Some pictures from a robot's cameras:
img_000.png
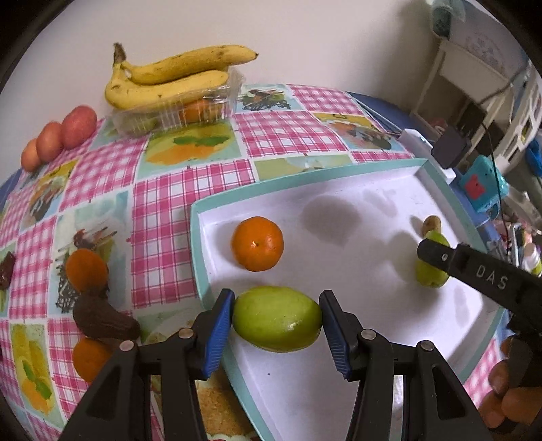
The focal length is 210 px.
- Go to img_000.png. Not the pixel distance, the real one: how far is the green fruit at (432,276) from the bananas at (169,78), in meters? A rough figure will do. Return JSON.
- {"estimate_m": 0.38}
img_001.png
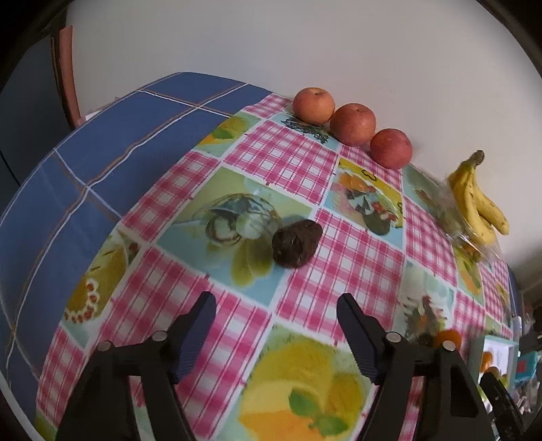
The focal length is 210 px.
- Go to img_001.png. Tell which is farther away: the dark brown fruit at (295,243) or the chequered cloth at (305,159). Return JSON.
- {"estimate": "chequered cloth"}
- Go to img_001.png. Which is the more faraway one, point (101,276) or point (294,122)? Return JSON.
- {"estimate": "point (294,122)"}
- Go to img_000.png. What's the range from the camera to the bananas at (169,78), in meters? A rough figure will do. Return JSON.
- {"estimate_m": 0.20}
